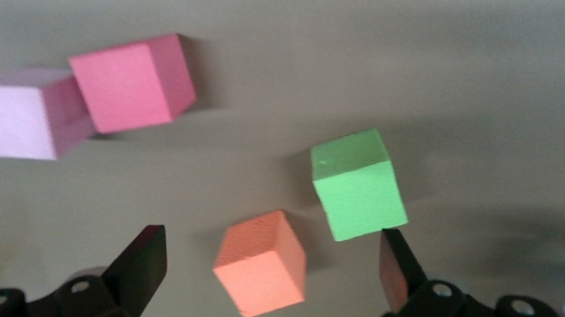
Which horizontal direction does the green block @ (x=353, y=170) take toward the red block @ (x=136, y=85) in this image, right or left?
=> left
In camera-relative terms, what left/right, up/down and forward/back movement carries the orange block @ (x=259, y=268) to the position of the red block @ (x=136, y=85)? Give it in centimetres.
=> left 8.3 cm, up 15.4 cm, back 5.1 cm
Considering only the image's vertical axis, to reach the orange block @ (x=259, y=268), which way does the green block @ (x=353, y=170) need to move?
=> down
Quick check: if the gripper pushes 7 cm straight ahead, do the fingertips go beyond the green block @ (x=353, y=170)?
=> no
